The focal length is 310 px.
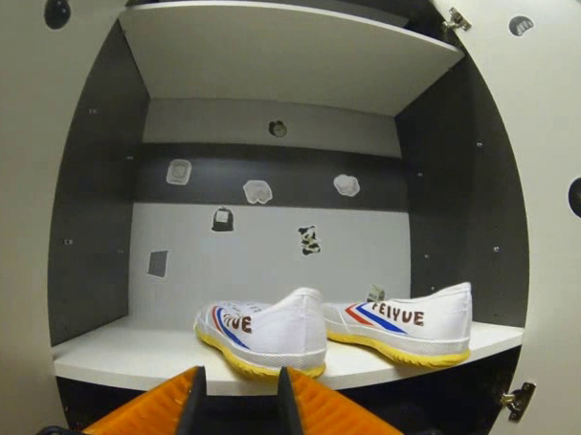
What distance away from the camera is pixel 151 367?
0.628 ft

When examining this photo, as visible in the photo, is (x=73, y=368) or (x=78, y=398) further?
(x=78, y=398)

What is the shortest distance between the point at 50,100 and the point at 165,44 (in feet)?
0.865

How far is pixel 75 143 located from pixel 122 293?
26.1 centimetres

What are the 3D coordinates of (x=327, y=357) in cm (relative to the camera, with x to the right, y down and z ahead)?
(3.7, 13.8, 24.2)

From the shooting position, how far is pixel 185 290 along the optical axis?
435 mm

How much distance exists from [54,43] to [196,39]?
25.0cm

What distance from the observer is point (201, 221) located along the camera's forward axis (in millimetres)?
462

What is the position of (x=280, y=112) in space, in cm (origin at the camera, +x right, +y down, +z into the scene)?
(-1.2, -21.4, 51.9)

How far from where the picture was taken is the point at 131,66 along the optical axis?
14.06 inches

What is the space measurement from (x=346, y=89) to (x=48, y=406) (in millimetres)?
607

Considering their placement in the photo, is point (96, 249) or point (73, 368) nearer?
point (73, 368)

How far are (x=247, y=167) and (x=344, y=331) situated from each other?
32.7cm

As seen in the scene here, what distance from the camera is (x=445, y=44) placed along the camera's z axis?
0.342 meters

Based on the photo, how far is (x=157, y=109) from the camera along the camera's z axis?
475mm

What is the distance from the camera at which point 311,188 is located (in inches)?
20.03

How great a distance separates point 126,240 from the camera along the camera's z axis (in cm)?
41.0

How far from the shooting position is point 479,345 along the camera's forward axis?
0.236 meters

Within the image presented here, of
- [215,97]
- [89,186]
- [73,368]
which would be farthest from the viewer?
[215,97]

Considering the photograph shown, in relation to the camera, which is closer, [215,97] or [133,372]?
[133,372]

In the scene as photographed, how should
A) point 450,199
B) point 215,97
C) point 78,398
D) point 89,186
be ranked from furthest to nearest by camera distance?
point 215,97
point 450,199
point 89,186
point 78,398

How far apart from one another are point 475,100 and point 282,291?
1.438ft

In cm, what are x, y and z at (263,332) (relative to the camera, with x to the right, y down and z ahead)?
(-1.6, 8.6, 19.0)
